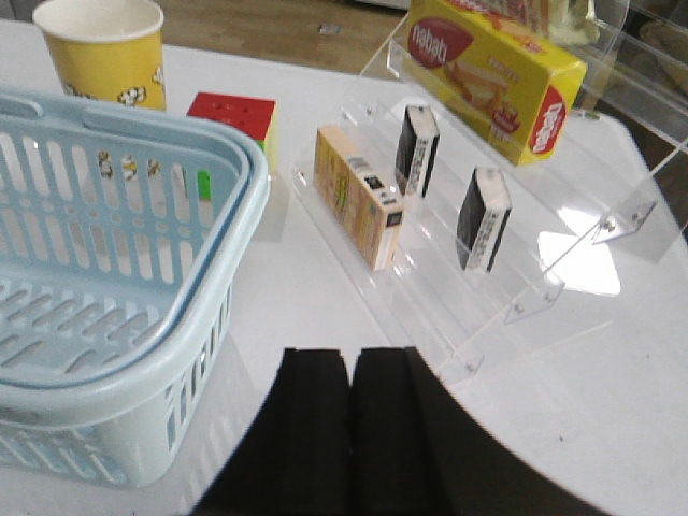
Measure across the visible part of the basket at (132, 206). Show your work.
Actual size ≈ 25.1 cm
Edge pixels: (80, 480), (138, 109)
Size in the image = sqrt((138 - 80)^2 + (480 - 109)^2) = 376 px
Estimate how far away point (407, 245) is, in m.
0.58
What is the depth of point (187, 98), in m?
0.76
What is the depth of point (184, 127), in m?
0.37
